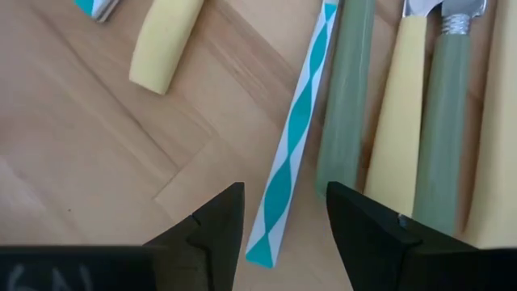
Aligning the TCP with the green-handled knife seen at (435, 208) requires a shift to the right.
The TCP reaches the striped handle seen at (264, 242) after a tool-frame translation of zero inches to the left, one inch down and zero inches back.
